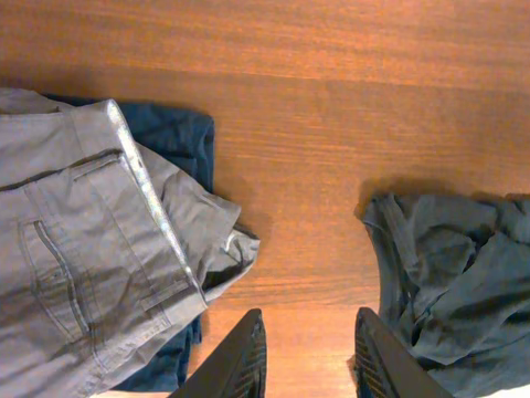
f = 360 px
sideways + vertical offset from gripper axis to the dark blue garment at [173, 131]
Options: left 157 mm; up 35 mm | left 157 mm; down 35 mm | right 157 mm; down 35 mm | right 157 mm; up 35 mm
left 157 mm; down 35 mm
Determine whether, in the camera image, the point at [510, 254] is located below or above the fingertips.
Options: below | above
above
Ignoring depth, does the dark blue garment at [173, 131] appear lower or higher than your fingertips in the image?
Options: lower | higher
higher
